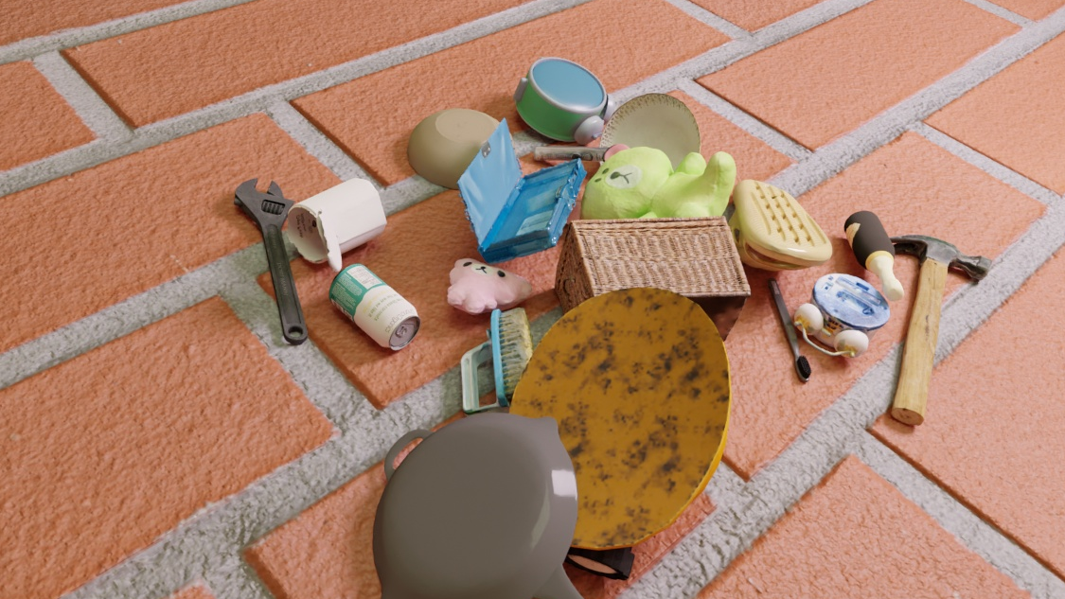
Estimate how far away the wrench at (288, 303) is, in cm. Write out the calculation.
Edge pixels: (248, 179), (306, 339)
True size across the line of sight: about 19.7 cm
Size in pixels = sqrt((306 - 248)^2 + (339 - 179)^2) = 170 px
Focal length: about 870 px
Distance from the camera = focal length * true size / size in pixels = 870 * 19.7 / 170 = 100.8 cm
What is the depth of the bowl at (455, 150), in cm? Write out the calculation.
Edge pixels: (474, 109), (427, 180)
True size across the line of sight: about 11.6 cm
Size in pixels = sqrt((474 - 427)^2 + (180 - 109)^2) = 85 px
Distance from the camera = focal length * true size / size in pixels = 870 * 11.6 / 85 = 118.7 cm
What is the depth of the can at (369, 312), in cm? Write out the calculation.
Edge pixels: (336, 275), (413, 338)
True size across the line of sight: about 10.8 cm
Size in pixels = sqrt((413 - 336)^2 + (338 - 275)^2) = 99 px
Distance from the camera = focal length * true size / size in pixels = 870 * 10.8 / 99 = 94.9 cm
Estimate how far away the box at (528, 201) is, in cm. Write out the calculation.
Edge pixels: (502, 121), (495, 263)
True size across the line of sight: about 17.0 cm
Size in pixels = sqrt((502 - 495)^2 + (263 - 121)^2) = 142 px
Distance from the camera = focal length * true size / size in pixels = 870 * 17.0 / 142 = 104.2 cm
